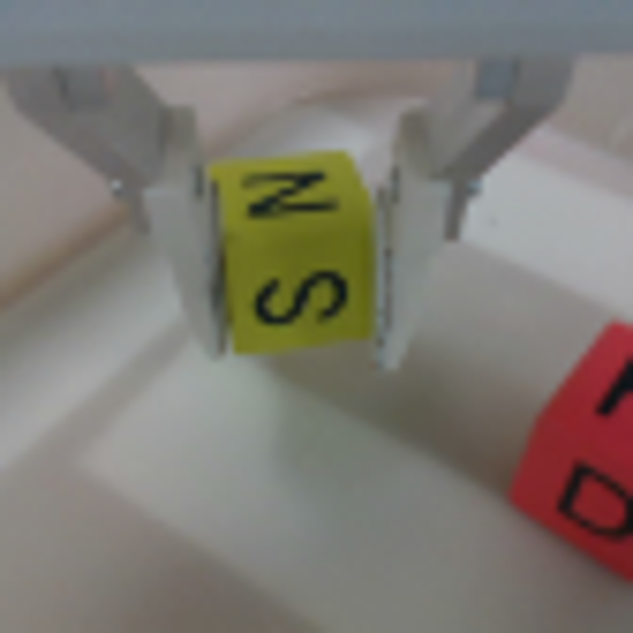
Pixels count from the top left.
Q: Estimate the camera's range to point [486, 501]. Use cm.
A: about 19.1 cm
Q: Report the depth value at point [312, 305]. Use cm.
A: about 18.6 cm
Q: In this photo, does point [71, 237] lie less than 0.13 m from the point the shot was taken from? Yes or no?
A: no
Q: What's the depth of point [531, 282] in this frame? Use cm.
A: about 24.0 cm
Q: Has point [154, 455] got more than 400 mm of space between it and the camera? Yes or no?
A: no
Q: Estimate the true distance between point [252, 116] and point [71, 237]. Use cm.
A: about 8.4 cm
